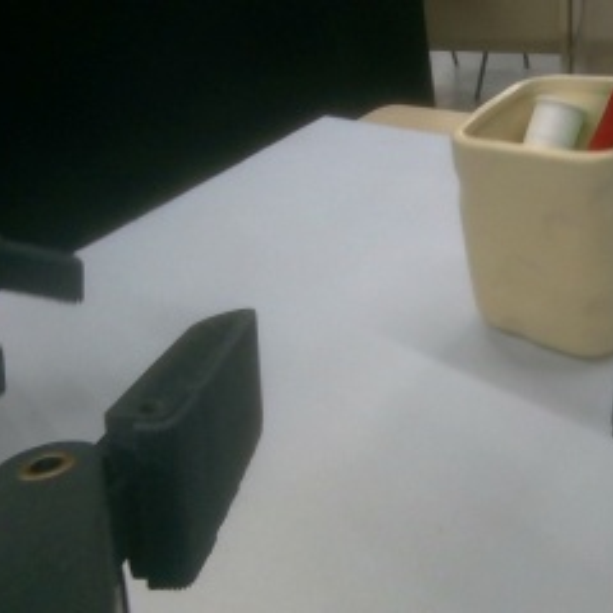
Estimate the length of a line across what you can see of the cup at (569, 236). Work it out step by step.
Real size ≈ 13.4 cm
Edge pixels: (569, 77), (569, 351)
Size in pixels = 351 − 77 = 274 px
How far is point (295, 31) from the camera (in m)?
0.763
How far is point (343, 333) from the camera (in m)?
0.331
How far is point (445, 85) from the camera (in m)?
2.624
